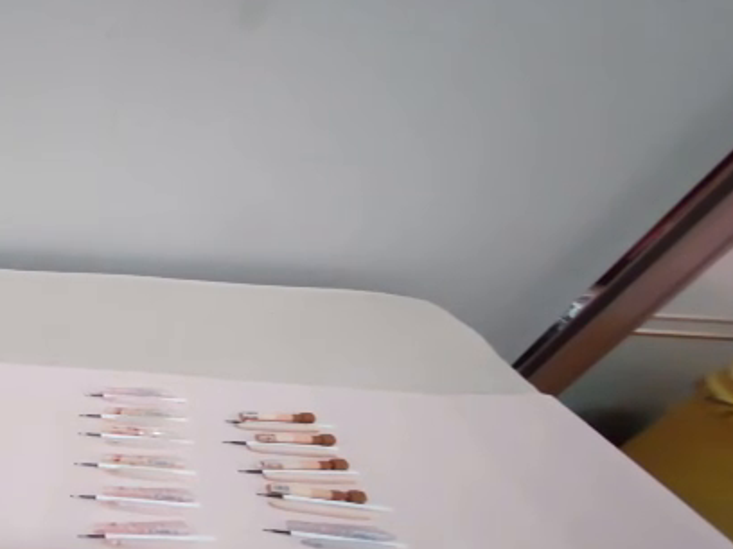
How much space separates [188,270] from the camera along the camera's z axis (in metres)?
0.867

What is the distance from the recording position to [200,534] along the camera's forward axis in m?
0.425

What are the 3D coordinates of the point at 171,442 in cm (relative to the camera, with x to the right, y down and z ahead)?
(-14.6, 20.0, 51.4)

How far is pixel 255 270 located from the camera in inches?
36.16

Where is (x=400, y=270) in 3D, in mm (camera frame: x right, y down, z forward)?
(49, -9, 1049)

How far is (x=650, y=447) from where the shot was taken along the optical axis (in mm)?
1287

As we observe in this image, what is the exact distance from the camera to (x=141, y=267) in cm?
82.5

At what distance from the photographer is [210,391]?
0.614 metres

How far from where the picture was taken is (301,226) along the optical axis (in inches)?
36.23

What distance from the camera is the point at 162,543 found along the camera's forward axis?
0.399 metres

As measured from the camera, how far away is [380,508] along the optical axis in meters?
0.536

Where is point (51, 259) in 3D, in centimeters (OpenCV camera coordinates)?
(-39.5, -5.2, 76.5)
